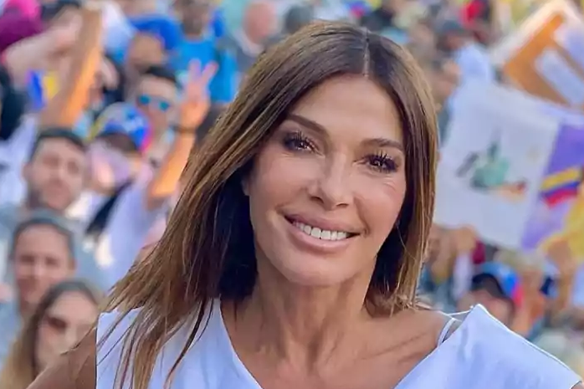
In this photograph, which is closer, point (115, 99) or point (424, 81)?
point (424, 81)

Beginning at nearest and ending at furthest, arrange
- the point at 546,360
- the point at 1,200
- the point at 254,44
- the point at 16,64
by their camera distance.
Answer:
1. the point at 546,360
2. the point at 1,200
3. the point at 16,64
4. the point at 254,44

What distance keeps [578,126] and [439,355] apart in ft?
12.8

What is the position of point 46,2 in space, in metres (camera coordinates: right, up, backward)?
(-1.30, 1.02, -7.52)

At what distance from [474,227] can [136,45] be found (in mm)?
2314

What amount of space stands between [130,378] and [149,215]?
3276 mm

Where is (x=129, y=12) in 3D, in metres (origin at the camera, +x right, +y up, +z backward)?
(-0.93, 1.04, -8.11)

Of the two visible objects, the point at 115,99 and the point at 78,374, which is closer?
the point at 78,374

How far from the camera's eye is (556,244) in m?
5.91

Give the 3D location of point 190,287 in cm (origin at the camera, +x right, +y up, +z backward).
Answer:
(-15, -13, -204)

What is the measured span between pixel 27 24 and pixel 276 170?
16.1 feet

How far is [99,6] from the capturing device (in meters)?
7.22

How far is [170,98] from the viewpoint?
6226 millimetres

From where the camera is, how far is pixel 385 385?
1.91 m

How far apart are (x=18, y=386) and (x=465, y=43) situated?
599cm

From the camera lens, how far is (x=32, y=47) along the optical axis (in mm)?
6256

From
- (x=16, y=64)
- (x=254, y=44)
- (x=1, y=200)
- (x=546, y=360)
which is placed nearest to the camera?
(x=546, y=360)

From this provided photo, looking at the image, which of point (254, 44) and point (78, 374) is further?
point (254, 44)

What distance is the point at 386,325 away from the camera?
6.60 feet

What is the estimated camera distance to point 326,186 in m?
1.85

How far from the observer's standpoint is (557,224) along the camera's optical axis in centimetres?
578

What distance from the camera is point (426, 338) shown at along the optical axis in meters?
1.98

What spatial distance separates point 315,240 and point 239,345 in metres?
0.23
